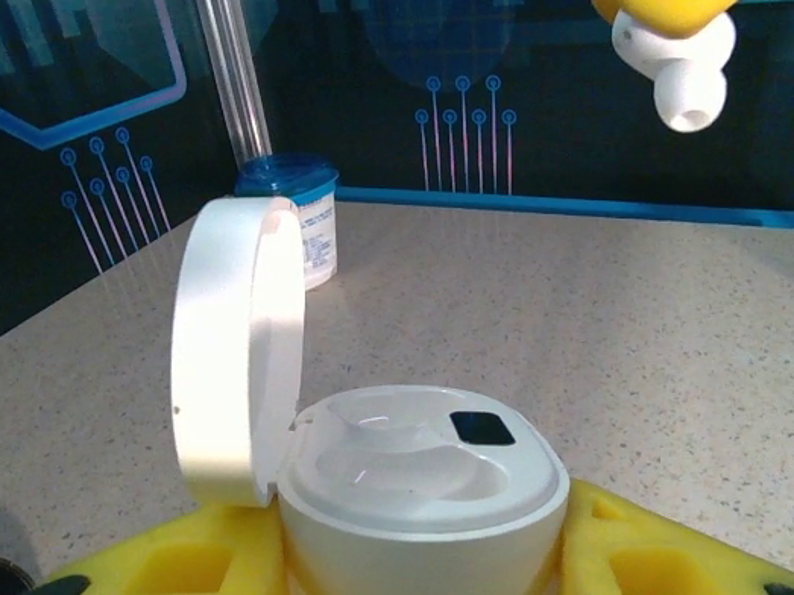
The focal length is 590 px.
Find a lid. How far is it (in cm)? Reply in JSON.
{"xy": [240, 299], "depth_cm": 6.0}
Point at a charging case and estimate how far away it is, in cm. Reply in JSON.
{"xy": [419, 494], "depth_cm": 6.9}
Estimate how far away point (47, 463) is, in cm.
39.5
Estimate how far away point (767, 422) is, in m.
0.362
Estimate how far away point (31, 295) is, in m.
0.573
